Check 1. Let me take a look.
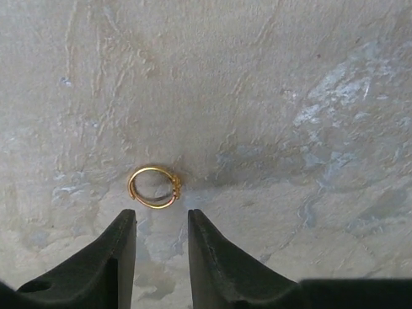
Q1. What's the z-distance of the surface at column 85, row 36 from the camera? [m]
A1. Looks like 0.131 metres.

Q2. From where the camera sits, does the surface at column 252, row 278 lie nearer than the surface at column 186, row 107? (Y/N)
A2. Y

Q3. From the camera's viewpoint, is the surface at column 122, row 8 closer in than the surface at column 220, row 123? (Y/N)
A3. Y

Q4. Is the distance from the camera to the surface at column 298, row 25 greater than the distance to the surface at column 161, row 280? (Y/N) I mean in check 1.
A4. N

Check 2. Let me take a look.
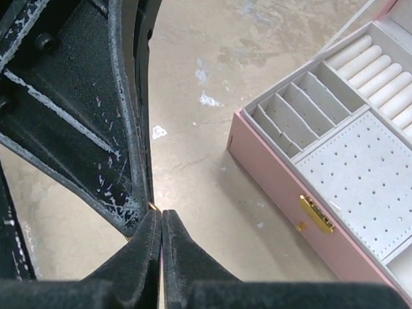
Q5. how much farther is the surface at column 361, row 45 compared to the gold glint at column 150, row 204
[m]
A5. About 0.237 metres further away.

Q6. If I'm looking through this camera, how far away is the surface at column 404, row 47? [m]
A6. Roughly 0.371 metres from the viewpoint.

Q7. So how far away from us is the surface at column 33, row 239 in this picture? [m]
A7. About 0.362 metres from the camera.

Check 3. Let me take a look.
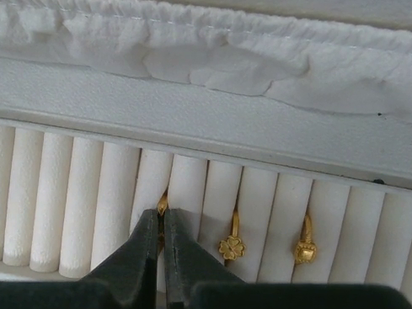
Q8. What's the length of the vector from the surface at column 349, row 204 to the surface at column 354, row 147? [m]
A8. My estimate is 0.026 metres.

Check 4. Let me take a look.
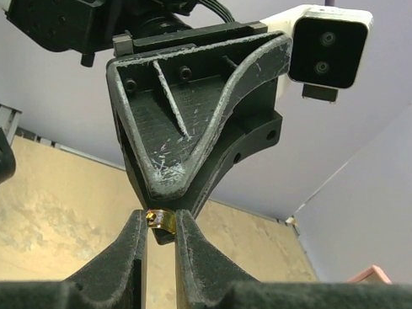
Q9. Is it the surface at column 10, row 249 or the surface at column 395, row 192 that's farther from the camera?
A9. That's the surface at column 395, row 192.

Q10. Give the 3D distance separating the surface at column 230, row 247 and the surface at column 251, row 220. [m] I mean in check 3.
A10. Estimated: 0.013 metres.

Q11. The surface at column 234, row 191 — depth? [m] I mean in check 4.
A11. About 0.933 metres from the camera.

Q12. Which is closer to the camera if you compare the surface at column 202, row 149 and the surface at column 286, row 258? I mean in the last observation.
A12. Looks like the surface at column 202, row 149.

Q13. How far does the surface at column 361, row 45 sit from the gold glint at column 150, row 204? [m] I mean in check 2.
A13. 0.320 metres

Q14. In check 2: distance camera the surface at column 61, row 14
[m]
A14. I'd say 0.126 metres.

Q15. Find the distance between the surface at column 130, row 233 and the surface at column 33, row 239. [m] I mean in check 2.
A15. Approximately 0.269 metres.

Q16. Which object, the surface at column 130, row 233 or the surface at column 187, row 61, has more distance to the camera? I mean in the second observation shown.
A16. The surface at column 187, row 61 is further away.

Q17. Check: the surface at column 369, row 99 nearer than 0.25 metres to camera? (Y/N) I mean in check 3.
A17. Y

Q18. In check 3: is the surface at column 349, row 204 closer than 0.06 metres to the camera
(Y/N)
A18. N

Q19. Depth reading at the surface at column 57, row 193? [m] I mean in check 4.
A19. 0.597 metres or so.

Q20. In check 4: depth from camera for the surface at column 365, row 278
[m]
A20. It's 0.479 metres away.

